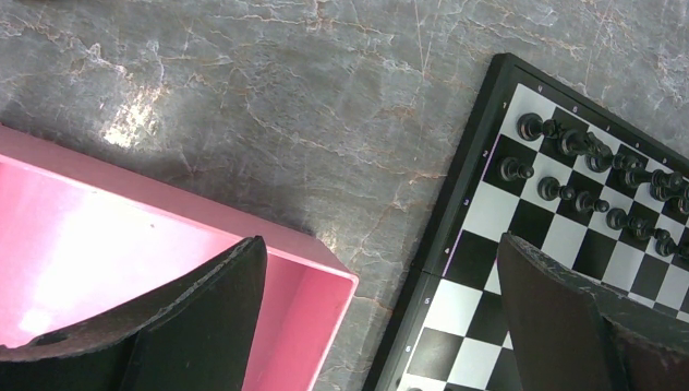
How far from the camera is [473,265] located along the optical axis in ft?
0.953

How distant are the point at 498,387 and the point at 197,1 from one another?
297 mm

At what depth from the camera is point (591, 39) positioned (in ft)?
1.006

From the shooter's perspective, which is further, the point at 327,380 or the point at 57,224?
the point at 327,380

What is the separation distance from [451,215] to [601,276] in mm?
134

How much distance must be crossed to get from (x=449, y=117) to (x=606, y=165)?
0.372 ft

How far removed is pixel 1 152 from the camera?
169 millimetres

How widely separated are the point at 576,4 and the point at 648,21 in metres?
0.067

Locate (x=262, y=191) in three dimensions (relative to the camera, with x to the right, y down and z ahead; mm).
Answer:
(-44, -2, 263)

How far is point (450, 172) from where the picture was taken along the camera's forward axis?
0.287 m

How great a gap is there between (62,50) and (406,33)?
17.3 centimetres

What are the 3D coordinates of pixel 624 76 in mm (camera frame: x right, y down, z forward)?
(202, -86, 320)

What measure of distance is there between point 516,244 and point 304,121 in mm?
160

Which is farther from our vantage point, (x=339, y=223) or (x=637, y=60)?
(x=637, y=60)

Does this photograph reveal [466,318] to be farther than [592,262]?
No

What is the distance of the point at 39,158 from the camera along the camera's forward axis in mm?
183

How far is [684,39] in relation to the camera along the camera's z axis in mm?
331

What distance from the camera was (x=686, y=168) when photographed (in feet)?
1.085

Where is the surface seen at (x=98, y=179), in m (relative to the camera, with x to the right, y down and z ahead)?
(-0.095, -0.006, 0.191)

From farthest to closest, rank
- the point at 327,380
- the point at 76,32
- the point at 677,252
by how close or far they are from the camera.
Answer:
the point at 677,252 > the point at 327,380 > the point at 76,32

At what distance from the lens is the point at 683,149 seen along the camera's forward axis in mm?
348

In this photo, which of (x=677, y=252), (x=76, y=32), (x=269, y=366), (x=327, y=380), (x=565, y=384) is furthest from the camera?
(x=677, y=252)

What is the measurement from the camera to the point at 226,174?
256 millimetres
